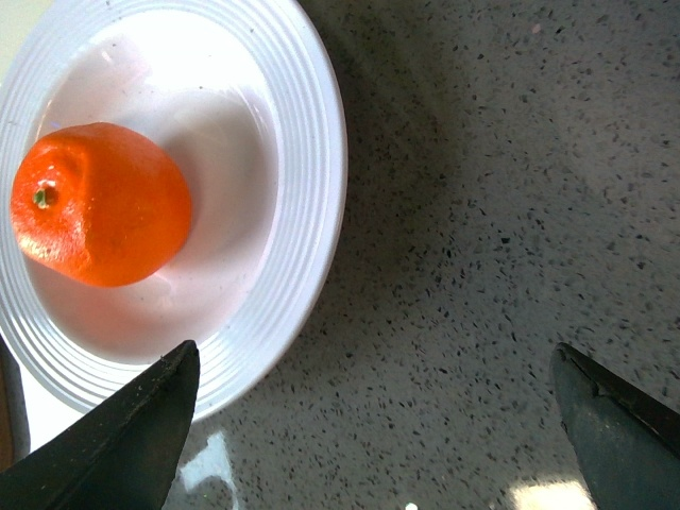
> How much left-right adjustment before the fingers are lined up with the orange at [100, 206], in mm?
Left: 103 millimetres
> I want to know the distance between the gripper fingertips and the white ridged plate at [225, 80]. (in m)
0.160 metres
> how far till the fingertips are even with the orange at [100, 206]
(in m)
0.079 metres
